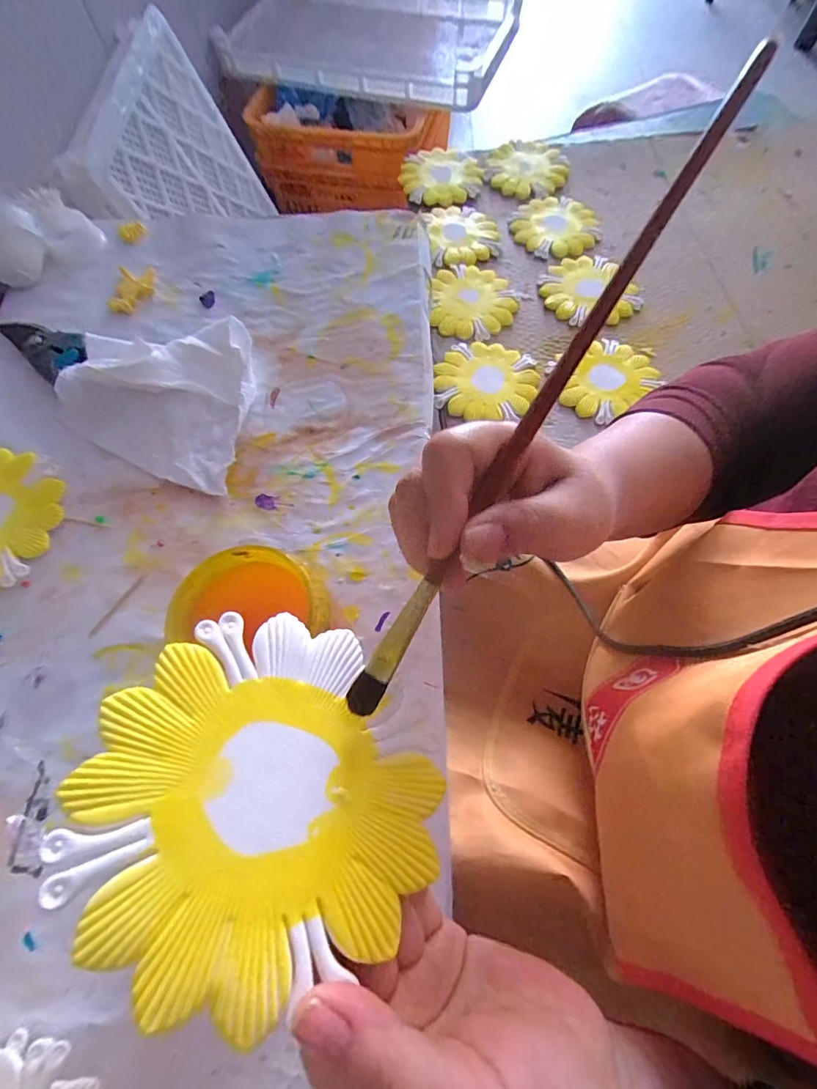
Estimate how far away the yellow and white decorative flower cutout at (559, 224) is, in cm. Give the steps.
Opposite edges: (508, 227), (599, 227)
Physical span across the line of sight ≈ 13.2 cm
Apparent span = 599 - 508 = 91 px
Focal length ≈ 460 px
Distance from the camera = focal length · physical span / apparent span = 460 · 13.2 / 91 = 66.7 cm
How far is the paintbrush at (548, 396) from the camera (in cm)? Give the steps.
Opposite edges: (765, 38), (352, 715)
Physical span across the line of sight ≈ 29.6 cm
Apparent span = √((765 - 352)² + (715 - 38)²) = 793 px
Distance from the camera = focal length · physical span / apparent span = 460 · 29.6 / 793 = 17.2 cm
